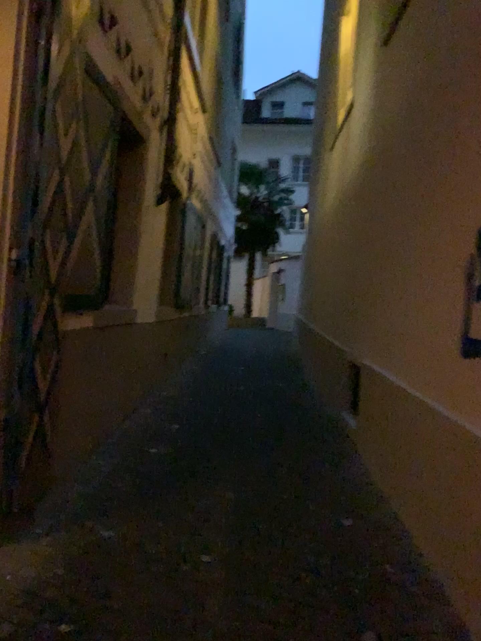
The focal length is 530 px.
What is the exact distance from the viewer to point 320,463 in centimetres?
406

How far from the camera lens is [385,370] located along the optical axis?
378 centimetres

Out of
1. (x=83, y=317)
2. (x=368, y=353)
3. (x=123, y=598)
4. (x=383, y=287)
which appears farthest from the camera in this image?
(x=368, y=353)

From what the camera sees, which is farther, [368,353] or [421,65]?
[368,353]

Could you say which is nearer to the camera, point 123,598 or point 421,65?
point 123,598

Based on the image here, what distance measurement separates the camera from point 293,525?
9.84 ft

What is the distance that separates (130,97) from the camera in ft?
13.6

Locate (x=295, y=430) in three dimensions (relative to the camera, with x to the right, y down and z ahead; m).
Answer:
(0.52, 1.09, 4.94)

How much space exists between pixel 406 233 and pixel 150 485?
2.39 meters

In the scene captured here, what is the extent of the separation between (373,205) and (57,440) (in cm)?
317

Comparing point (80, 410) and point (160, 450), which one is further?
point (160, 450)

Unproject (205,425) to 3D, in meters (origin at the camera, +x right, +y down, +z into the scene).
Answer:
(-0.32, 1.05, 4.94)

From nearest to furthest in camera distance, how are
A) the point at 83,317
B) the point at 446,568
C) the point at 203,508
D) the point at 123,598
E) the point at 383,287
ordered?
the point at 123,598
the point at 446,568
the point at 203,508
the point at 83,317
the point at 383,287

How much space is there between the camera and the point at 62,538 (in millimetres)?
2691

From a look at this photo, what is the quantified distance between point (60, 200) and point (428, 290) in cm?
206

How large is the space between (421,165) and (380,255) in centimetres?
101

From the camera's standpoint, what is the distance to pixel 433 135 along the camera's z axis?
311 centimetres

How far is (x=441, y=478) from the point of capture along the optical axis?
8.26 ft

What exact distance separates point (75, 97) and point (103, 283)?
57.4 inches

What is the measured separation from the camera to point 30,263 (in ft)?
8.18

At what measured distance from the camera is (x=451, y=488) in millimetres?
2389

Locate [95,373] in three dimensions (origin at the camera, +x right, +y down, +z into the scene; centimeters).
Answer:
(-105, 43, 385)

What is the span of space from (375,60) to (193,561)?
179 inches
